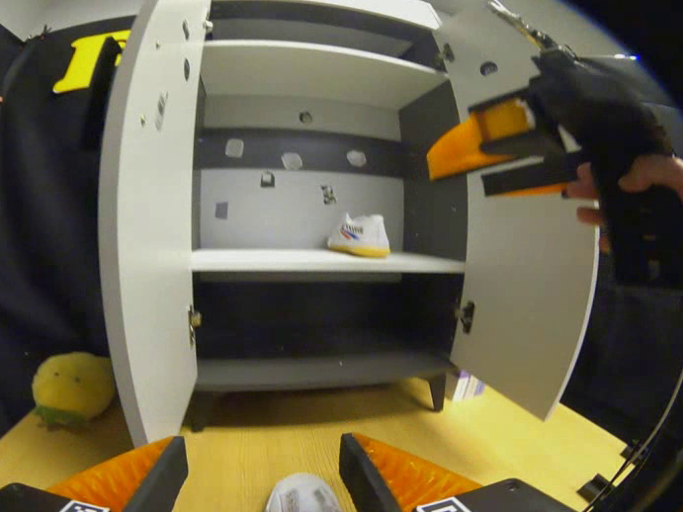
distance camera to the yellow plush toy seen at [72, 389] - 0.363 m
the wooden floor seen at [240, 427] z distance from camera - 0.476 m
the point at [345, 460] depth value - 0.127 m
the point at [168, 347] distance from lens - 0.276 m
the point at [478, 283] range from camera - 0.508 m
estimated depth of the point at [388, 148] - 0.804 m
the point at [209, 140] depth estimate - 0.656 m
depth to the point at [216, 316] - 0.686 m
